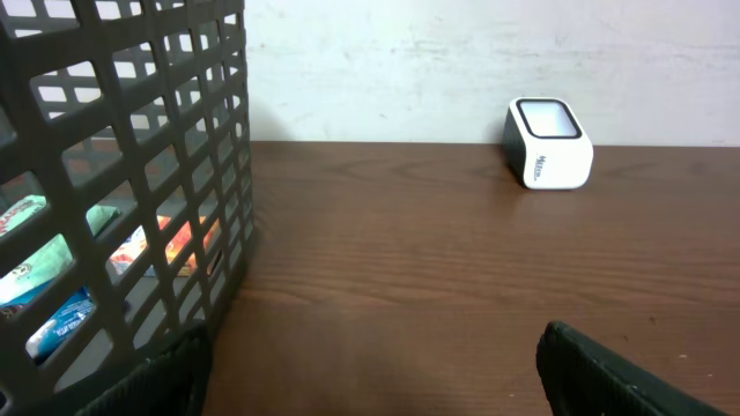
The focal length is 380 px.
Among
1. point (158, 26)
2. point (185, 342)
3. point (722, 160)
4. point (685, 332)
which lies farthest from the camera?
point (722, 160)

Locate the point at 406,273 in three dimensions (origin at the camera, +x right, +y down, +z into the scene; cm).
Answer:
(3.1, 6.0, 35.0)

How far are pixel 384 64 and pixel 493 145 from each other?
21.6cm

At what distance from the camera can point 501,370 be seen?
26.8 cm

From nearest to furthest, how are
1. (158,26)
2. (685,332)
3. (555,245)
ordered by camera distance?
(158,26) → (685,332) → (555,245)

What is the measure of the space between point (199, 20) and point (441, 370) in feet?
0.87

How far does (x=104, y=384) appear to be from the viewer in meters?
0.06

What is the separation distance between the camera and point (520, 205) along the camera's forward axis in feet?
1.50

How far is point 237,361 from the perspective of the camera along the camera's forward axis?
0.27 metres

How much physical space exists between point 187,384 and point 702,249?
0.51m

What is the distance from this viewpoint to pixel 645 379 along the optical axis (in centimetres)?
6.5

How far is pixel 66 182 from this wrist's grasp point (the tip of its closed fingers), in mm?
106

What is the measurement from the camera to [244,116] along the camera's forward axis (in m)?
0.28

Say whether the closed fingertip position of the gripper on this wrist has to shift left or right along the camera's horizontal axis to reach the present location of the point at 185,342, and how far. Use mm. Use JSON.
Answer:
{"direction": "left", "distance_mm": 43}

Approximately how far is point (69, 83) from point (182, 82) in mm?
233

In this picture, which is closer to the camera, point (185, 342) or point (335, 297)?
point (185, 342)

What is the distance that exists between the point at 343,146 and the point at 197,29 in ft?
1.30

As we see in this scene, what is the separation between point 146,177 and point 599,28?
608 mm

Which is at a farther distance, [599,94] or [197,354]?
[599,94]

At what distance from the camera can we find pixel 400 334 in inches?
11.53

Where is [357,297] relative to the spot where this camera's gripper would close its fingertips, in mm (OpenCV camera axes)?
(-12, 43, 228)

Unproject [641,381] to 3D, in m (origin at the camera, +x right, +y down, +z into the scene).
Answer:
(0.047, 0.030, 0.065)

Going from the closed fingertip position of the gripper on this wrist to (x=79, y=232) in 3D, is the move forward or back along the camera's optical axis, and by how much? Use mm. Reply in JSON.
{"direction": "forward", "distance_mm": 30}

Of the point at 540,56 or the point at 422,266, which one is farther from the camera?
the point at 540,56

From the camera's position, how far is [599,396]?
7.2 centimetres

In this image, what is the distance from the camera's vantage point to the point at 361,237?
39.4cm

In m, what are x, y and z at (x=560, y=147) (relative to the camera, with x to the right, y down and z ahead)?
(0.229, -0.075, 0.457)
